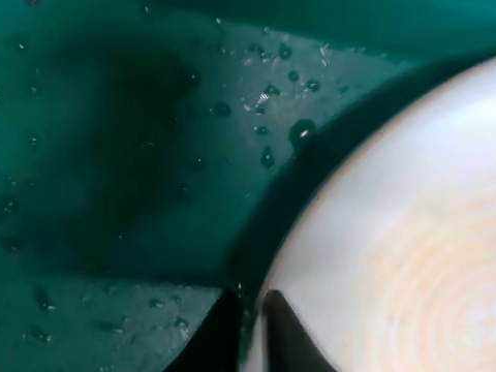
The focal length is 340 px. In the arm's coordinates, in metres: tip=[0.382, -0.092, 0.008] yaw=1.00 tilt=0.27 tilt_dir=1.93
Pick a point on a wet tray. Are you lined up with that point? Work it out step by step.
Wet tray: pixel (75, 155)
Spot straight below the gripper: (243, 285)
Error right in the picture ≈ -0.045 m
Error up in the picture ≈ 0.041 m
Picture right, in the arm's axes = (cos(yaw), sin(yaw)) = (cos(1.00), sin(1.00)) = (0.540, 0.841)
Picture up, in the arm's axes = (-sin(yaw), cos(yaw)) = (-0.841, 0.540)
Move = error right * picture right + error up * picture up = -0.045 * (0.540, 0.841) + 0.041 * (-0.841, 0.540) = (-0.059, -0.016) m
Goal = tip + move = (0.382, -0.092) + (-0.059, -0.016) = (0.323, -0.108) m
Distance to move = sqrt((-0.059)^2 + (-0.016)^2) = 0.061 m
Lined up (within 0.02 m)? 0.061 >= 0.02, so no
